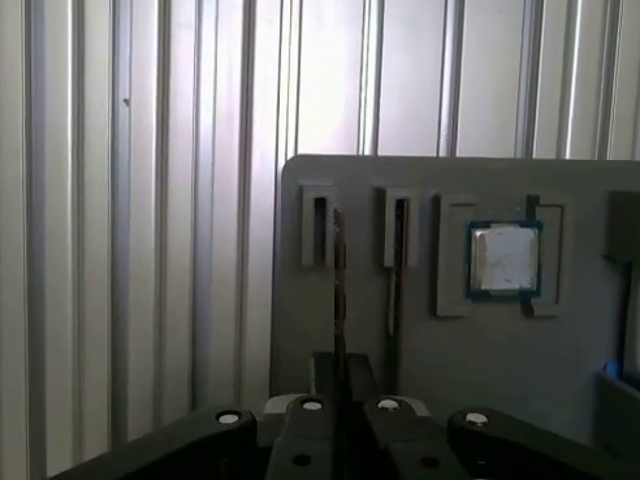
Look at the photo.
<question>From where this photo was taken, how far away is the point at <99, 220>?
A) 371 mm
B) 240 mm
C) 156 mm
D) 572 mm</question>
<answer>B) 240 mm</answer>
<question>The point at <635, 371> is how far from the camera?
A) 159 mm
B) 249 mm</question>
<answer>B) 249 mm</answer>
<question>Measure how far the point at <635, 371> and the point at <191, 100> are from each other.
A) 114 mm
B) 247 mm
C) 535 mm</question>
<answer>B) 247 mm</answer>
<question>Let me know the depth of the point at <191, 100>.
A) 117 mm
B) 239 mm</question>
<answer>B) 239 mm</answer>
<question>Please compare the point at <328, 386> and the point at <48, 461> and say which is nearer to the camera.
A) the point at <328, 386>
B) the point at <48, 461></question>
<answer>A) the point at <328, 386></answer>
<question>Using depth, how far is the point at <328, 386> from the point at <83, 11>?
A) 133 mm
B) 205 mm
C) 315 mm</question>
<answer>B) 205 mm</answer>
